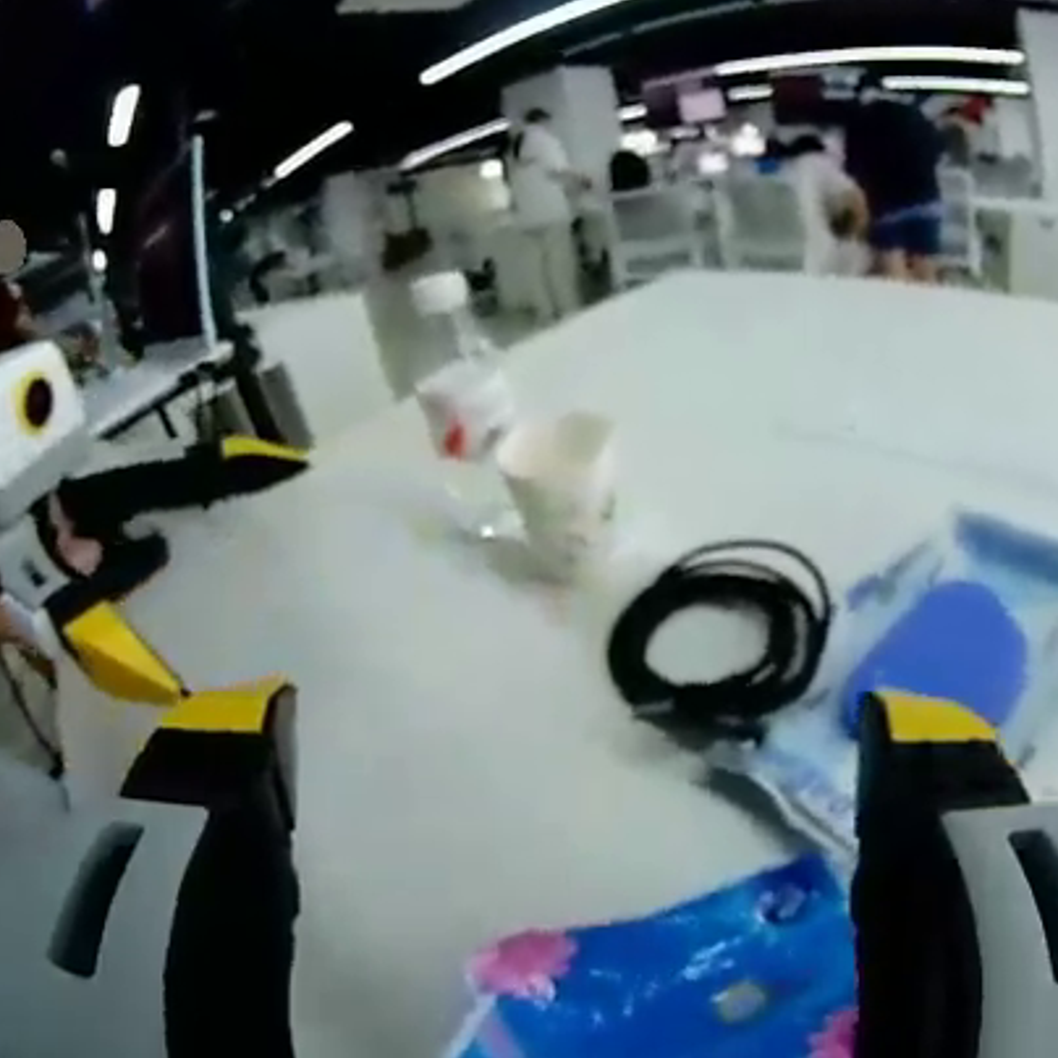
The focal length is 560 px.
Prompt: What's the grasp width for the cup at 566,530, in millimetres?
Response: roughly 55 mm

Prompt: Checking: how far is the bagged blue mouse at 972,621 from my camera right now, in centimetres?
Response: roughly 20.5 cm

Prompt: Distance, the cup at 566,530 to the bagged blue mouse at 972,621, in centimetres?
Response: roughly 21.8 cm

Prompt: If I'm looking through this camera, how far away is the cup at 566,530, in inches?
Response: roughly 11.7 in

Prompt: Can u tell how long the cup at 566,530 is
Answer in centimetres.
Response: roughly 9.4 cm

